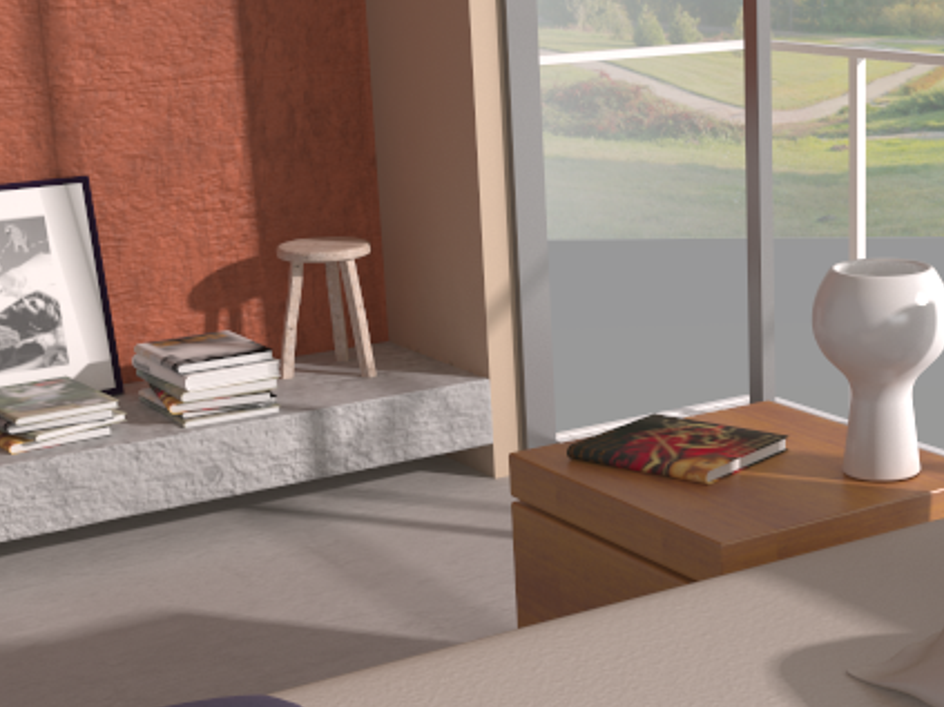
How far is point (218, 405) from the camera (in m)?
4.91
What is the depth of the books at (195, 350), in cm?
488.7
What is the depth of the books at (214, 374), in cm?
489.1
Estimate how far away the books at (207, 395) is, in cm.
490.0
